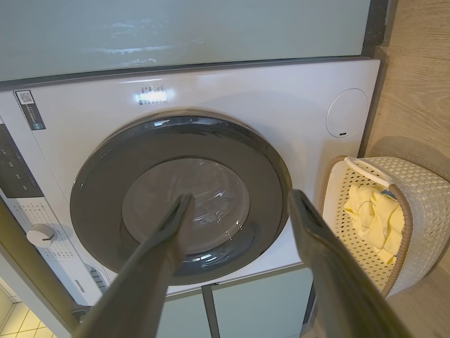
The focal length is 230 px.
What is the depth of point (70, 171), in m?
0.42
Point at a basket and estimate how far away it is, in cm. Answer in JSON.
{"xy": [425, 194], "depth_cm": 36.7}
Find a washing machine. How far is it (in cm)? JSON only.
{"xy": [92, 146], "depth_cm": 41.3}
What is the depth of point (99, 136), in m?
0.41
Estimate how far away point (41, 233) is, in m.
0.43
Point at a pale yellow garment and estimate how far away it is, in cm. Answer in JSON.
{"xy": [373, 209], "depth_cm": 44.3}
